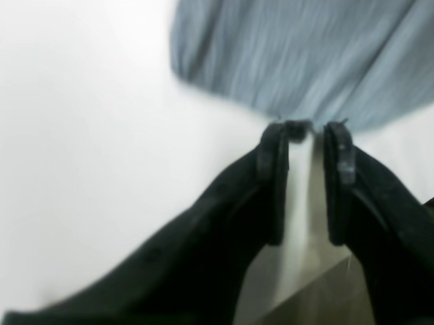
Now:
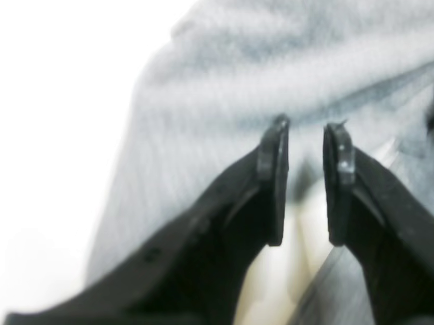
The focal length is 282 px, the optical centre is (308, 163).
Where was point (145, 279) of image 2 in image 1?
on the gripper
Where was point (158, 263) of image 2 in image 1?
on the gripper
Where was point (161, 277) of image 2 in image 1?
on the gripper
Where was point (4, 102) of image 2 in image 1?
out of view
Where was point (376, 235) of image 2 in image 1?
on the gripper
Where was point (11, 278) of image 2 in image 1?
out of view
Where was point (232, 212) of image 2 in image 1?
on the gripper
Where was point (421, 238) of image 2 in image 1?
on the gripper
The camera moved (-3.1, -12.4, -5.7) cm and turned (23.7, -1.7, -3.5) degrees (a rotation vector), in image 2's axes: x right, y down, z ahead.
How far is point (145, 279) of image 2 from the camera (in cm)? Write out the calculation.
In image 1: it moves with the camera, so can't triangulate
Depth by eye: about 5.6 cm
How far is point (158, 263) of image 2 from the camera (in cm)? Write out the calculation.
In image 1: it moves with the camera, so can't triangulate
Depth by eye: about 5.9 cm
